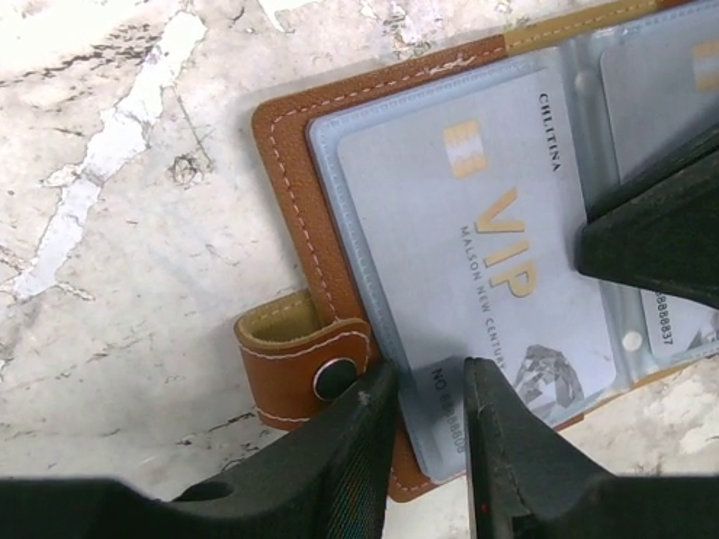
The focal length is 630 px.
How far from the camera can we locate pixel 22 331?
134 millimetres

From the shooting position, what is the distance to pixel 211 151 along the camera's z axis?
0.135m

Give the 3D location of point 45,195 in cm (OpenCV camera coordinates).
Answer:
(-5.8, -1.4, 13.0)

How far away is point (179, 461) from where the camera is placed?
0.148 meters

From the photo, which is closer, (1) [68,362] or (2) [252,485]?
(2) [252,485]

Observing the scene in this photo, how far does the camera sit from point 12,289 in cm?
13.2

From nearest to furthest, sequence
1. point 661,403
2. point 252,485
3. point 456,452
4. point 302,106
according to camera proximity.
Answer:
1. point 252,485
2. point 302,106
3. point 456,452
4. point 661,403

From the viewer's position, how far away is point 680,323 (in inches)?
6.35

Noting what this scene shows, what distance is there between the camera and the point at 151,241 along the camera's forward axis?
0.136m

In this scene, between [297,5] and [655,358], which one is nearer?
[297,5]

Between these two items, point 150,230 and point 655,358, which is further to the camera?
point 655,358

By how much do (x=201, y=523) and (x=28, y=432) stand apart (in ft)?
0.365

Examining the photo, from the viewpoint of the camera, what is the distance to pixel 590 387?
0.523ft

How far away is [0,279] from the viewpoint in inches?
5.16

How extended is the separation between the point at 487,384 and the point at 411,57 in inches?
2.86

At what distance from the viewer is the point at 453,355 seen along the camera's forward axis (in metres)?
0.147

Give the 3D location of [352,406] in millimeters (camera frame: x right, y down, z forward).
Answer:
(-1, 23, 109)

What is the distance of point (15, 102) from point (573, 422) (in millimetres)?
147

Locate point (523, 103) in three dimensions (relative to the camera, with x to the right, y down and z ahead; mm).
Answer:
(37, -37, 138)

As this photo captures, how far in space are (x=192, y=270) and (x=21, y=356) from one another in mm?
36

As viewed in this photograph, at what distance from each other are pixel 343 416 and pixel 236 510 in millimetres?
42

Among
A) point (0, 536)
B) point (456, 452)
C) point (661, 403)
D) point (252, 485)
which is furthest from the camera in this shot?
point (661, 403)

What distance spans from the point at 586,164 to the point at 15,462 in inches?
5.49
